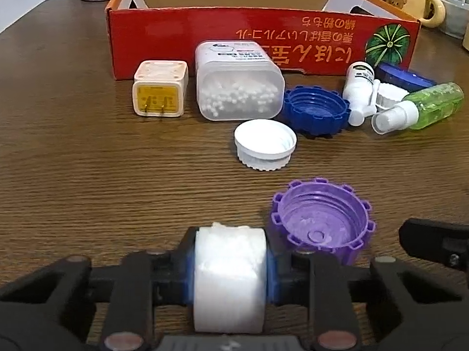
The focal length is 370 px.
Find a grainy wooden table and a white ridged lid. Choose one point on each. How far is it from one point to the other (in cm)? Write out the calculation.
Grainy wooden table: pixel (38, 161), depth ≈ 23.6 cm
White ridged lid: pixel (265, 144), depth ≈ 23.9 cm
Offset in the image plane ≈ 16.0 cm
Depth offset = 23.9 - 23.6 = 0.3 cm
Straight-line distance = √(offset in the image plane² + depth offset²) = √(16.0² + 0.3²) = 16.0 cm
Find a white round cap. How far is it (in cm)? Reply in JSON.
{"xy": [229, 278], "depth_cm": 10.9}
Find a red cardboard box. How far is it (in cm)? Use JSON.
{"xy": [234, 34], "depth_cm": 33.4}
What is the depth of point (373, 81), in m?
0.312
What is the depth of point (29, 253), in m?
0.171
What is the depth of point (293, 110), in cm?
27.1
